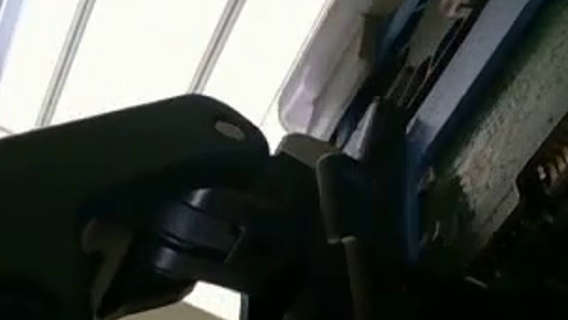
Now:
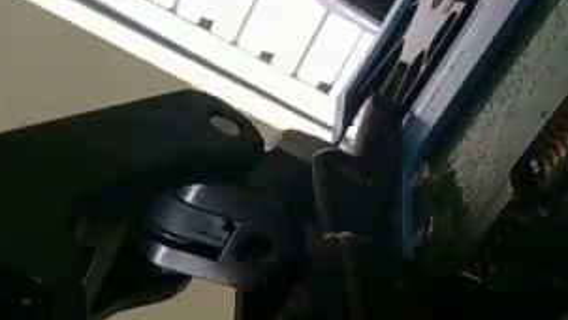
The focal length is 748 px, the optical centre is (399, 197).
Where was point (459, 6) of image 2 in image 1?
moved
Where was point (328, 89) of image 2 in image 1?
hidden
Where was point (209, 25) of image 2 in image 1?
hidden
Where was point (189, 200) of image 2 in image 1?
moved
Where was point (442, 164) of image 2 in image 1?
moved
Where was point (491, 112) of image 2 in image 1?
moved
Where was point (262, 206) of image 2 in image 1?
on the gripper
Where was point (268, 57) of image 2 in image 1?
hidden
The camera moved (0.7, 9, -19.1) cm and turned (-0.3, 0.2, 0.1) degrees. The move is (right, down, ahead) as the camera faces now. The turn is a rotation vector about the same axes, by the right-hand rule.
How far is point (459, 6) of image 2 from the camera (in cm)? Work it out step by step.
Match in image 1: it moved, so can't triangulate
Estimated depth: about 14.3 cm
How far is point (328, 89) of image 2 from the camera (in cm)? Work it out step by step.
Match in image 1: hidden, so can't triangulate
Estimated depth: about 47.7 cm
